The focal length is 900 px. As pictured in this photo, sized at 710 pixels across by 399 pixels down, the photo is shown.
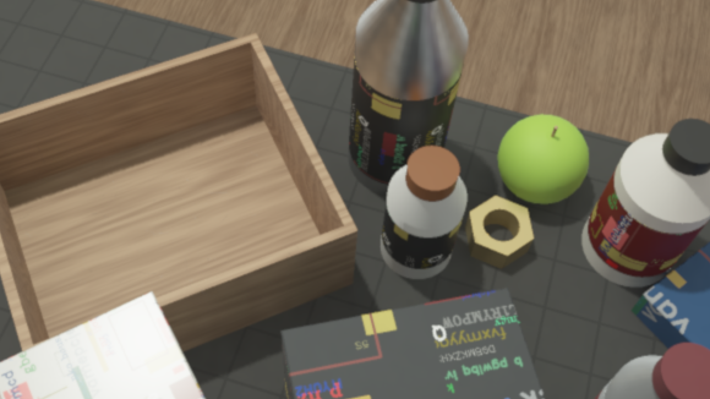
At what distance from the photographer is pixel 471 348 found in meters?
0.467

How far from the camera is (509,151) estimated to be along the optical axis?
59.1 centimetres

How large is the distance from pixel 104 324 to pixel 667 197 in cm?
32.4

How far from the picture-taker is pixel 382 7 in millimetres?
500

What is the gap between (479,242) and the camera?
581 mm

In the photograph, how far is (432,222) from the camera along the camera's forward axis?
52.7cm

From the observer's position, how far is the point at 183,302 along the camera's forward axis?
1.643 ft

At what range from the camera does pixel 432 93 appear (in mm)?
521

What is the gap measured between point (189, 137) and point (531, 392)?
1.003 feet

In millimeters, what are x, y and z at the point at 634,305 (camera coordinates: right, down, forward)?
(178, 67, 576)

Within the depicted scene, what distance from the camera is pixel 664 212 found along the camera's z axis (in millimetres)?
515

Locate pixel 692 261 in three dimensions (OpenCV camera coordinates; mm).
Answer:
(214, 39, 574)

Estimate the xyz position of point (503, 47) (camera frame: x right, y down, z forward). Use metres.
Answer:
(0.283, -0.290, 1.714)

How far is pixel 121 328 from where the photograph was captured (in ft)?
1.131

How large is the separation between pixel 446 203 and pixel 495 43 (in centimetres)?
125.0
